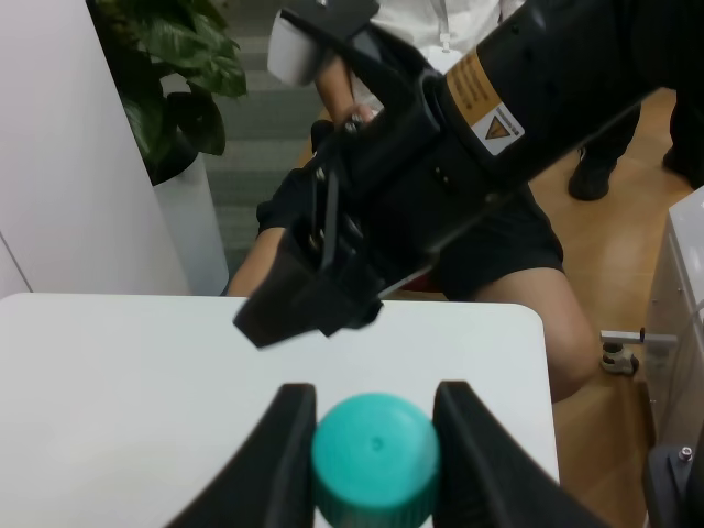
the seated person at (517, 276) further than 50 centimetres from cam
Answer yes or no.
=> Yes.
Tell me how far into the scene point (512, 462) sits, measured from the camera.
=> Looks like 9 centimetres.
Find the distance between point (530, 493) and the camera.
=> Close to 8 centimetres.
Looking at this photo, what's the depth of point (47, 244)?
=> Roughly 84 centimetres.
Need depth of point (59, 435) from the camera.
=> About 57 centimetres from the camera.
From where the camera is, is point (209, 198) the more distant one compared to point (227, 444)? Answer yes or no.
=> Yes.
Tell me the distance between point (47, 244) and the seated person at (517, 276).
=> I get 62 centimetres.
